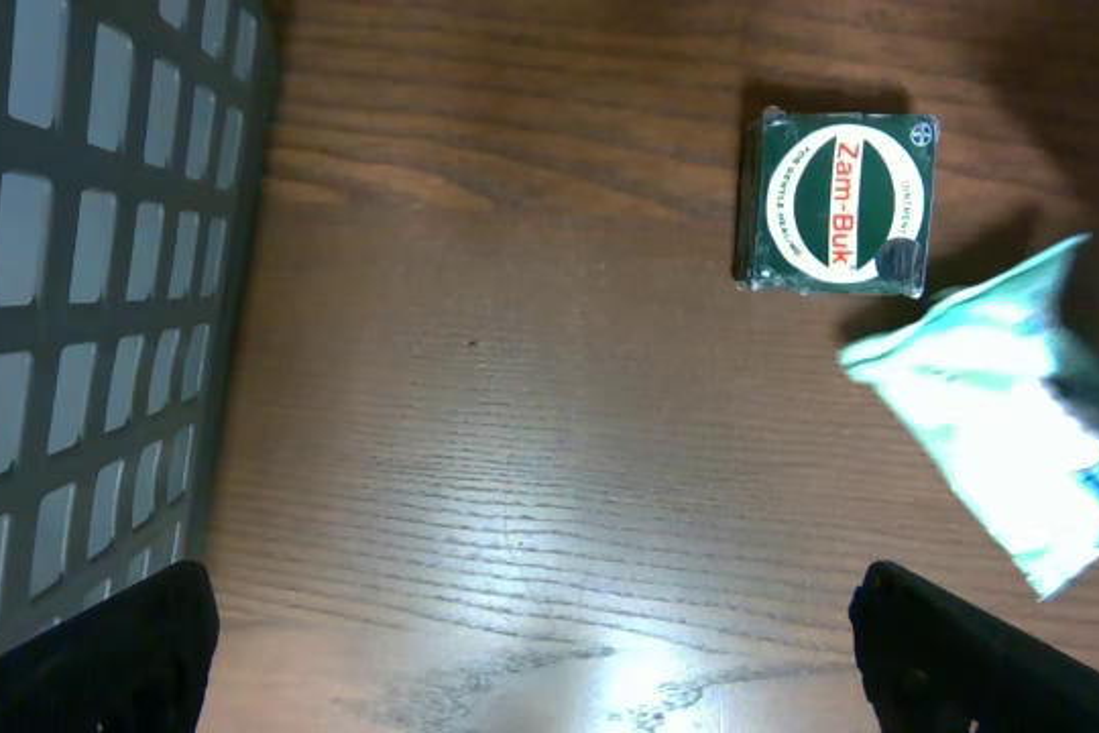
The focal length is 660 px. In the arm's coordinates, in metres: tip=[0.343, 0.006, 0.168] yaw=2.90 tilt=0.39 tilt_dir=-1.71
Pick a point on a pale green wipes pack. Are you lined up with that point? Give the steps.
Pale green wipes pack: pixel (1063, 491)
Spot straight below the gripper: (545, 420)
Gap right in the image ≈ 0.189 m
Gap up in the image ≈ -0.019 m
Image right, in the arm's axes = (cos(yaw), sin(yaw)) = (cos(2.90), sin(2.90)) = (-0.971, 0.239)
Image up, in the arm's axes = (-sin(yaw), cos(yaw)) = (-0.239, -0.971)
Move = gap right × image right + gap up × image up = 0.189 × (-0.971, 0.239) + (-0.019) × (-0.239, -0.971) = (-0.179, 0.064) m
New position = tip + move = (0.343, 0.006) + (-0.179, 0.064) = (0.164, 0.070) m
Distance to move = √((-0.179)² + 0.064²) = 0.190 m
Lined up (within 0.02 m)? 0.190 ≥ 0.02, so no
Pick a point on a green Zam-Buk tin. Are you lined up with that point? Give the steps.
Green Zam-Buk tin: pixel (837, 174)
Spot straight below the gripper: (545, 420)
Gap right in the image ≈ 0.104 m
Gap up in the image ≈ 0.094 m
Image right, in the arm's axes = (cos(yaw), sin(yaw)) = (cos(2.90), sin(2.90)) = (-0.971, 0.239)
Image up, in the arm's axes = (-sin(yaw), cos(yaw)) = (-0.239, -0.971)
Move = gap right × image right + gap up × image up = 0.104 × (-0.971, 0.239) + 0.094 × (-0.239, -0.971) = (-0.123, -0.066) m
New position = tip + move = (0.343, 0.006) + (-0.123, -0.066) = (0.220, -0.060) m
Distance to move = √((-0.123)² + (-0.066)²) = 0.140 m
Lined up (within 0.02 m)? 0.140 ≥ 0.02, so no
